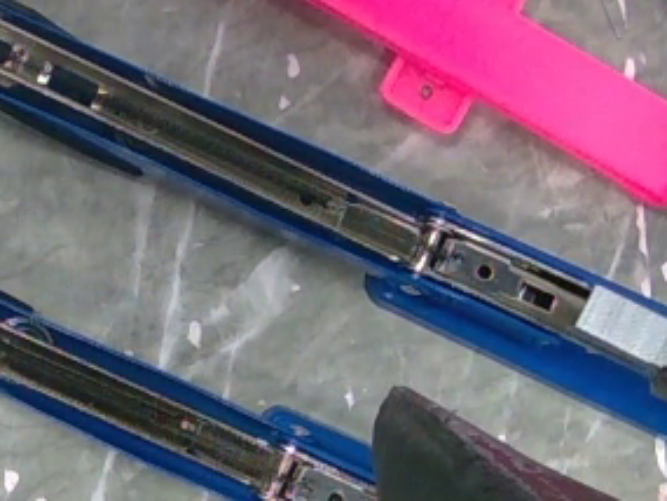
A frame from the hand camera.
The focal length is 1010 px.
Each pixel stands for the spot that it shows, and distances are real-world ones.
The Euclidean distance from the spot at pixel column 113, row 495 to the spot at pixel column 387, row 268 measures 10 cm.
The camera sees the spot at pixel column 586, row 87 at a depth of 30 cm.
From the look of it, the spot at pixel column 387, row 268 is 28 cm from the camera.
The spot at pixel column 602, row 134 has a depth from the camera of 31 cm.
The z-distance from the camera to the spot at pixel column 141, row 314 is 29 cm.
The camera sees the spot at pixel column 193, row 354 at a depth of 29 cm.
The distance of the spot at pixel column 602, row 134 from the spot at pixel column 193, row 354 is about 13 cm.
